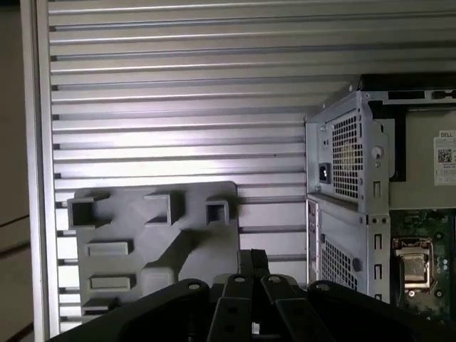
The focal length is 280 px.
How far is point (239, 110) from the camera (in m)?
0.369
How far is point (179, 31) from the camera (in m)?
0.368
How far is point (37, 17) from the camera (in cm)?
37.3
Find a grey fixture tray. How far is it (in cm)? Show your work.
Location: (147, 238)
Edges: (78, 254), (238, 244)
Span in pixels = √((238 − 78)² + (254 − 244)²) = 160 px
Real span ≈ 21.3 cm
Depth = focal length × real span ÷ span in pixels = 280 × 21.3 ÷ 160 = 37.3 cm
